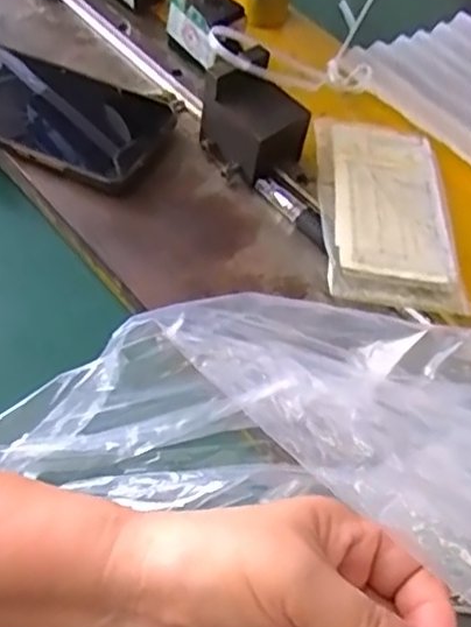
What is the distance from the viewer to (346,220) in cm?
39.7

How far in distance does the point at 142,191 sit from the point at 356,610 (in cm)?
28.2

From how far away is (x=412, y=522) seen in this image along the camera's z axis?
213 mm

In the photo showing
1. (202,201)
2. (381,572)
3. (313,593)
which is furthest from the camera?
(202,201)

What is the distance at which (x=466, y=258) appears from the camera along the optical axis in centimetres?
41.6

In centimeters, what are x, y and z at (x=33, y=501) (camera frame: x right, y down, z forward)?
(-7.9, 7.4, 25.1)

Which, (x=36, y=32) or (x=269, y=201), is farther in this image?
(x=36, y=32)

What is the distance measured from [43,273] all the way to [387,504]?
0.897 ft

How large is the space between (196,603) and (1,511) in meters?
0.085

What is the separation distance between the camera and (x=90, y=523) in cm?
24.4

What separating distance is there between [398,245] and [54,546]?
24.7 centimetres

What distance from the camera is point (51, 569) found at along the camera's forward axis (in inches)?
9.25

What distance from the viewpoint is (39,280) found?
41.3 centimetres

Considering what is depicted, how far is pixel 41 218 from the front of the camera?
0.437 metres

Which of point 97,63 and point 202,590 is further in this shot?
point 97,63

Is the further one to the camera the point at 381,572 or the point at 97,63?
the point at 97,63

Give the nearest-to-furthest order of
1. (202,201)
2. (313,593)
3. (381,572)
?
(313,593), (381,572), (202,201)

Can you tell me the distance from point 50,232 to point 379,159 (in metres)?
0.205

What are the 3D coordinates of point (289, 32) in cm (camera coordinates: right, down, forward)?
(3.5, -19.8, 54.2)

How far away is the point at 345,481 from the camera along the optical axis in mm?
225

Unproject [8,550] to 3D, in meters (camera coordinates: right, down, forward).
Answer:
(-0.085, 0.089, 0.237)

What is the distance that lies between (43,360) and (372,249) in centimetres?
19.3

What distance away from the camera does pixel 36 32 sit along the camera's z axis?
1.643ft
